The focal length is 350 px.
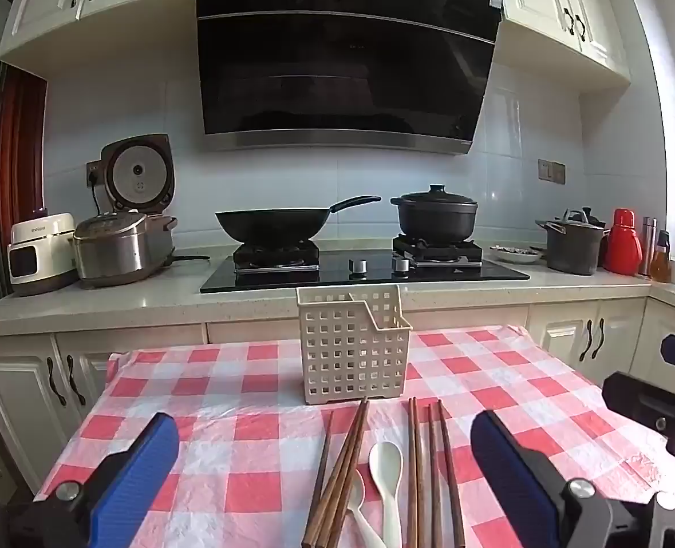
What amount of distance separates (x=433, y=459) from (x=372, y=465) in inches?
2.87

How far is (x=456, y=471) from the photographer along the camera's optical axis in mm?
325

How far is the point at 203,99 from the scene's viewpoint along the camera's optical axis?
934 mm

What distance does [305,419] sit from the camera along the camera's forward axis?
43.3 cm

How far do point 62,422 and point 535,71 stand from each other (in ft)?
7.021

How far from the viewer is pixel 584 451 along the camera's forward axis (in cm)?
32.0

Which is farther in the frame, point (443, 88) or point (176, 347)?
point (443, 88)

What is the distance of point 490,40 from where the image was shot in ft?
2.932

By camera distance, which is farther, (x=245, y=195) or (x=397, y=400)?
(x=245, y=195)

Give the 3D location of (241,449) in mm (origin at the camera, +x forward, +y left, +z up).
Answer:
(366, 113, -203)

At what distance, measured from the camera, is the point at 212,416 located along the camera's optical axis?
1.409 ft

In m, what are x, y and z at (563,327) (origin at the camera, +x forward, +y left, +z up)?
(0.830, -0.628, -0.129)

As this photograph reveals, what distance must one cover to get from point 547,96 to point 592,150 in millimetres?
333

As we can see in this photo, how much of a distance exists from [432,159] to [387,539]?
1.273 meters

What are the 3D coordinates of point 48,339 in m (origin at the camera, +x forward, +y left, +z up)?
(0.600, 0.662, -0.127)

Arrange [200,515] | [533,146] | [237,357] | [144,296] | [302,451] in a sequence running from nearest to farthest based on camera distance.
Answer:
[200,515] < [302,451] < [237,357] < [144,296] < [533,146]

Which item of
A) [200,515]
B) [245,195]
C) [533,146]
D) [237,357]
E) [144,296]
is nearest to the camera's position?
[200,515]

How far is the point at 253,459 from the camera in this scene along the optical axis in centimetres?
35.0

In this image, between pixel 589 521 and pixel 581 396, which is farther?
pixel 581 396

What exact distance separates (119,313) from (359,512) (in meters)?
0.592

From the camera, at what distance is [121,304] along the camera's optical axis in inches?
25.38

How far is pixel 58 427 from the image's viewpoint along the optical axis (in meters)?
0.641

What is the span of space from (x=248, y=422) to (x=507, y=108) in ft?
4.967
